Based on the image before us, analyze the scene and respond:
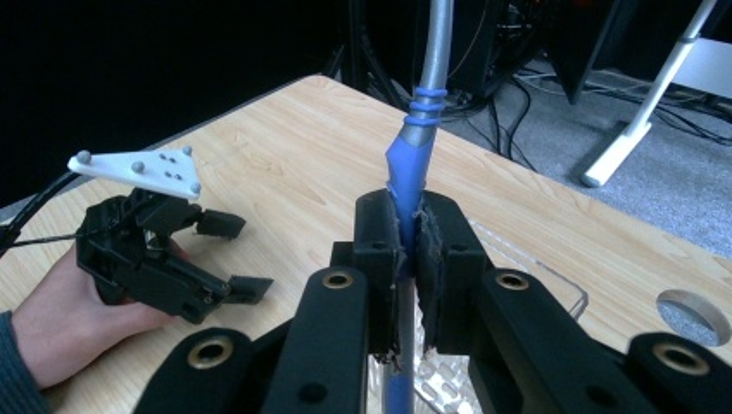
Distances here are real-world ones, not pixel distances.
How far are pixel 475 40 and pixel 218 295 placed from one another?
4.975 feet

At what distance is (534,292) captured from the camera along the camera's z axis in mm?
68

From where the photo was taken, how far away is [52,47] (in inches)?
26.83

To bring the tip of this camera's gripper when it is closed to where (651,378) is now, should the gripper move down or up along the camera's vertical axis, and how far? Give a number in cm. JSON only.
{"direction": "down", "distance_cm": 1.8}

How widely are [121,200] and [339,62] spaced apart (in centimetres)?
138.7

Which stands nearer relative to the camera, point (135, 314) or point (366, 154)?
point (135, 314)

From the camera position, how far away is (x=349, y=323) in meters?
0.060

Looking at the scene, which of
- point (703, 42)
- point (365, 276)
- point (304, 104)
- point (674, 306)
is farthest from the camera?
point (703, 42)

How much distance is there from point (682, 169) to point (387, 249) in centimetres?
174.5

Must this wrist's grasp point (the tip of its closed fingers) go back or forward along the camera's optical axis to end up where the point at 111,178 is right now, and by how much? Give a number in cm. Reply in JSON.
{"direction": "forward", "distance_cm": 9.3}

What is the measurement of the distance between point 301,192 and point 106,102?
64.9 centimetres

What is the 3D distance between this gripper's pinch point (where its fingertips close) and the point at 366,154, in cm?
35.4

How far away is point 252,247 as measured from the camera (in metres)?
0.362

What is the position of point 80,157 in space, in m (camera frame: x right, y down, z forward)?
(-0.146, -0.025, 0.191)

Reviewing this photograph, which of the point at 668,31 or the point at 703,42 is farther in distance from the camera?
the point at 668,31

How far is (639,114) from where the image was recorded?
1.396m

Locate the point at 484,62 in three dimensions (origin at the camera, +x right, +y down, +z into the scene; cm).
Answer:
(48.3, -58.4, 152.0)

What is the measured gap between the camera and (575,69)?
1.441m

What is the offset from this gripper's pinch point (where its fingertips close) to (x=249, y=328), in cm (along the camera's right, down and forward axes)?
(-10.2, 9.2, 19.0)

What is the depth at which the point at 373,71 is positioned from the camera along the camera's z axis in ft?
4.990

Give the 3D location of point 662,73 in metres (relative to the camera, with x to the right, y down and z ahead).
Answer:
(1.022, -0.460, 1.283)

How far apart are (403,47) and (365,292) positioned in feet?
5.353

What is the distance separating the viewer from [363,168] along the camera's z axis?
442mm

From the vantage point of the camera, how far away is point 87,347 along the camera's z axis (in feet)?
0.820

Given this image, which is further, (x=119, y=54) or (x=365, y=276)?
(x=119, y=54)

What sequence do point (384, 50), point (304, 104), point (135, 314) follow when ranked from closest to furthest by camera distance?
point (135, 314) → point (304, 104) → point (384, 50)

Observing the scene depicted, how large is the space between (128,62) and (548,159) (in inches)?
53.97
